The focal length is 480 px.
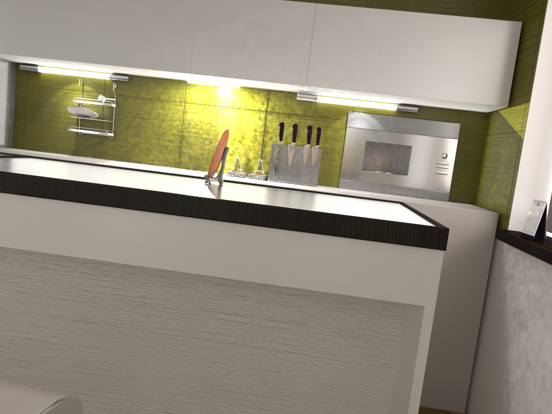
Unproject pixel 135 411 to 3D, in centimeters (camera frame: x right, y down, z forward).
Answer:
(-44, 64, 148)

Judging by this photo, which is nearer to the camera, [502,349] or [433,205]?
[502,349]

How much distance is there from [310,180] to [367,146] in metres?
0.42

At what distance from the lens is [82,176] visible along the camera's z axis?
1.38 metres

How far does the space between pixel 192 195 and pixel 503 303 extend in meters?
1.76

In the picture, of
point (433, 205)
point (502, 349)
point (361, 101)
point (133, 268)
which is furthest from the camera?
point (361, 101)

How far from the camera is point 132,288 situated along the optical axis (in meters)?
1.44

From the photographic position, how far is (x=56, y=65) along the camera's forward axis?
296 cm

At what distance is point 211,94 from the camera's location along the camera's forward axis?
297cm

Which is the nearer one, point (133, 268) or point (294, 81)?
point (133, 268)

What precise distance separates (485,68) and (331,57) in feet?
2.63

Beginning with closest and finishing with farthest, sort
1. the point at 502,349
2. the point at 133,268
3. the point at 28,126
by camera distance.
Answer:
the point at 133,268
the point at 502,349
the point at 28,126

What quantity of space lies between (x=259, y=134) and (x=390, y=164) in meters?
0.82

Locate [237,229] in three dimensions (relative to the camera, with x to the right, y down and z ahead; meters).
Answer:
(-0.09, 0.06, 1.18)

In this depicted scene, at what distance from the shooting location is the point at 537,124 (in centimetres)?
228

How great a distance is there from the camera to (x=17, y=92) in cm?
308

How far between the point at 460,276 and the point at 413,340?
4.55 ft

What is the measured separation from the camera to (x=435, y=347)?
253 cm

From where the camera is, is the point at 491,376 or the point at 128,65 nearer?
the point at 491,376

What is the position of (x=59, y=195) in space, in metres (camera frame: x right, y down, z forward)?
(-0.55, -0.03, 1.21)

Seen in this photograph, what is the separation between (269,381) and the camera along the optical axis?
143 centimetres

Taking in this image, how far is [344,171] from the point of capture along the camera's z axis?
2.92 meters

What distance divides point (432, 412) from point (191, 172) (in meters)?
1.85
